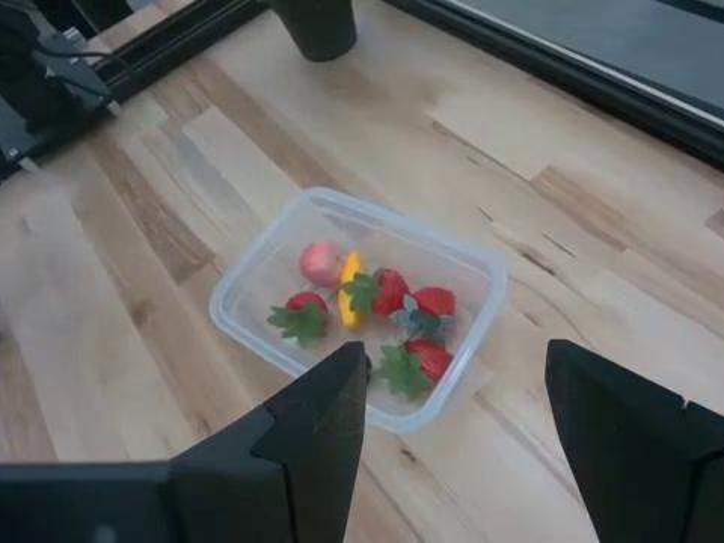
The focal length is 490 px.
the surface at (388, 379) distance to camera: 30.8 centimeters.
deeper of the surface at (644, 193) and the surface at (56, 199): The surface at (56, 199).
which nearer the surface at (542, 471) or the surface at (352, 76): The surface at (542, 471).
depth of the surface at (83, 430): 37.3 centimeters.
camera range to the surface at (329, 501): 7.6 centimeters.
